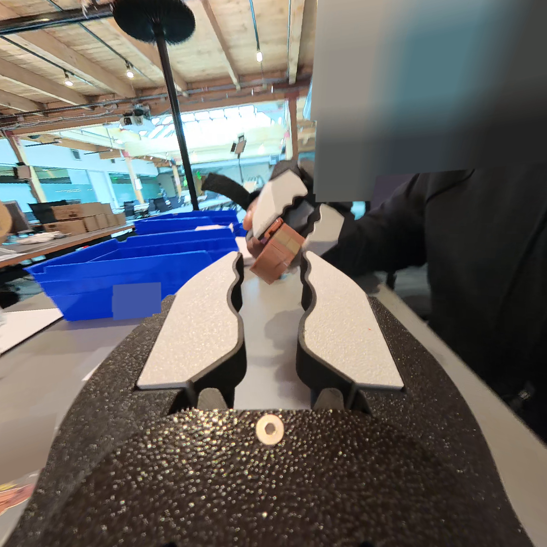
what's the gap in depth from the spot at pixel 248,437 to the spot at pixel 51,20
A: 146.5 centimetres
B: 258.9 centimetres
B
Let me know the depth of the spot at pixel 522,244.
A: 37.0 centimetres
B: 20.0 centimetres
B
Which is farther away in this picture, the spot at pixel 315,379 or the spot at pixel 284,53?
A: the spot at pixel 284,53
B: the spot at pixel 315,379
A
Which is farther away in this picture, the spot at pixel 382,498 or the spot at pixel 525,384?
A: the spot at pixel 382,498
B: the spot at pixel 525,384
B
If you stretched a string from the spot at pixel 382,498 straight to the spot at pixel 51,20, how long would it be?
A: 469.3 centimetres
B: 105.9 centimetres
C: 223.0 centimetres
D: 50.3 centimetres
A
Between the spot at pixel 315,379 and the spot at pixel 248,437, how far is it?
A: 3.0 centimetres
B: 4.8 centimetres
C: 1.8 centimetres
A
